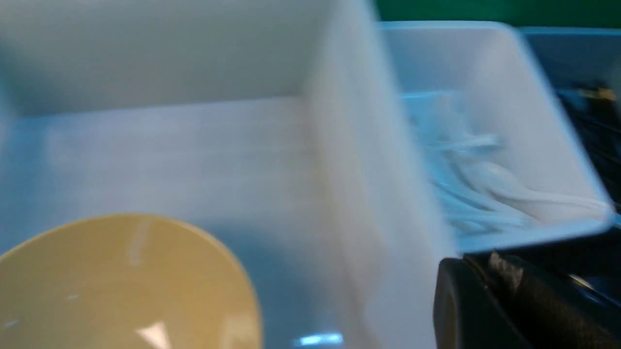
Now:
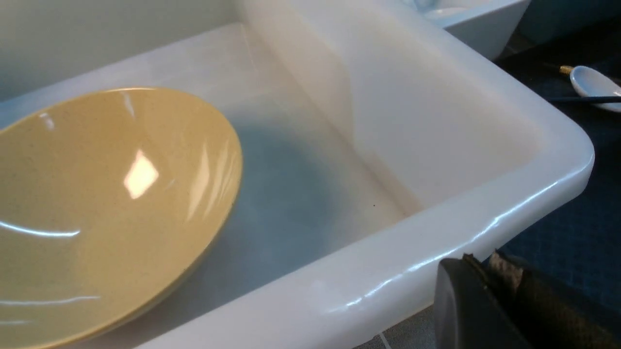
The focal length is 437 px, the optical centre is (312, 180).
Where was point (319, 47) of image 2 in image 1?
[375, 219]
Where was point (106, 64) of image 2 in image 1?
[151, 108]
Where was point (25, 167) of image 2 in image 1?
[57, 272]
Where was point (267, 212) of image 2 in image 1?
out of view
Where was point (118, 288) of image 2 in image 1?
out of view
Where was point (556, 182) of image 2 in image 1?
out of view
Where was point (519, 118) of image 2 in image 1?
out of view
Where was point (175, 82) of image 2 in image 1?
[217, 159]
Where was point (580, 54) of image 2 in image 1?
[603, 267]
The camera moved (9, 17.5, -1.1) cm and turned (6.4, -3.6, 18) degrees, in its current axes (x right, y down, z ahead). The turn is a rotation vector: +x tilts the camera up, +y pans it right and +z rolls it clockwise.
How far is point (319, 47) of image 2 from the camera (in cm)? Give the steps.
Same point in image 1: (375, 219)
Lens distortion: small
Without the rotation = (375, 219) rotated by (-6.4, 3.6, -18) degrees = (421, 242)
Disparity in y = 242 − 47 = 195 px
Pixels from centre = 242 − 180 = 62 px
Depth = (focal length × move down − pixels from centre × move ahead) ÷ disparity = (437 × 17.5 − 62 × (-1.1)) ÷ 195 = (7647.5 − (-68.2)) ÷ 195 = 7715.7 ÷ 195 = 39.6 cm
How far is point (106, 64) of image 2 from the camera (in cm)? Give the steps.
Same point in image 1: (151, 108)
Lens distortion: small
Without the rotation = (151, 108) rotated by (-6.4, 3.6, -18) degrees = (176, 205)
Disparity in y = 205 − 64 = 141 px
Pixels from centre = 205 − 180 = 25 px
Depth = (focal length × move down − pixels from centre × move ahead) ÷ disparity = (437 × 17.5 − 25 × (-1.1)) ÷ 141 = (7647.5 − (-27.5)) ÷ 141 = 7675 ÷ 141 = 54.4 cm
